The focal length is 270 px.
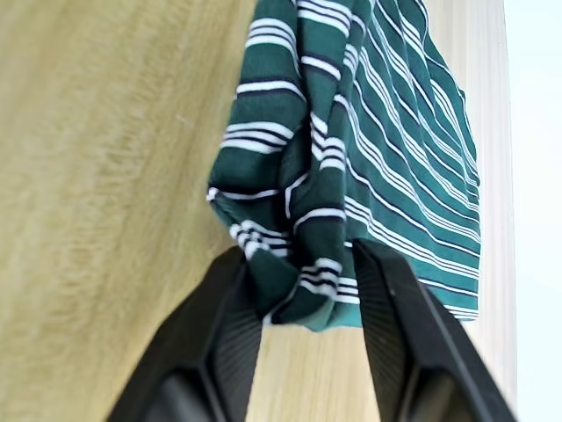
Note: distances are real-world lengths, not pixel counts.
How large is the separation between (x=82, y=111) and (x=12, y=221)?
0.121ft

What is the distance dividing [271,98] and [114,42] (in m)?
0.05

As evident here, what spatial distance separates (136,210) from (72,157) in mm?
23

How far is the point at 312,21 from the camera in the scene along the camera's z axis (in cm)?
11.1

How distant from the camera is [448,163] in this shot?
0.25m

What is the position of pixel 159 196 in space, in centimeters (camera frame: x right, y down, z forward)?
(-4.3, -1.0, 9.1)

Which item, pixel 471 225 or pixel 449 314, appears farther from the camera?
pixel 471 225

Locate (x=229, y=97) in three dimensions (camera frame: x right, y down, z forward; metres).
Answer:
(-0.023, -0.053, 0.110)

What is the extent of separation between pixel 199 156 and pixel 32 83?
0.05m

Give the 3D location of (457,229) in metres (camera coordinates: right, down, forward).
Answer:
(0.161, 0.005, 0.249)

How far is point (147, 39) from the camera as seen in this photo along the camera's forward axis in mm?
92

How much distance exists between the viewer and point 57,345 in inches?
2.98

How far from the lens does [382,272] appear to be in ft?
0.23

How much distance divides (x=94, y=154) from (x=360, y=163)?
11.8 centimetres

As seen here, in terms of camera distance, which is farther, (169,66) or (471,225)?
(471,225)

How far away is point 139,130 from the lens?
8.9 centimetres

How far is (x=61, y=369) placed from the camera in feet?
0.25

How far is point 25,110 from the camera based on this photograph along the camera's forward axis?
7.2 cm

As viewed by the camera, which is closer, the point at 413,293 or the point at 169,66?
the point at 413,293

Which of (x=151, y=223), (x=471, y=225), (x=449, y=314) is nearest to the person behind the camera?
(x=449, y=314)

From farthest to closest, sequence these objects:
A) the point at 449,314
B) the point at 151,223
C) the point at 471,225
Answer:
the point at 471,225, the point at 151,223, the point at 449,314

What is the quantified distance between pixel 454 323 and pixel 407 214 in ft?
0.43

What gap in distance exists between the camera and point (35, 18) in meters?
0.07
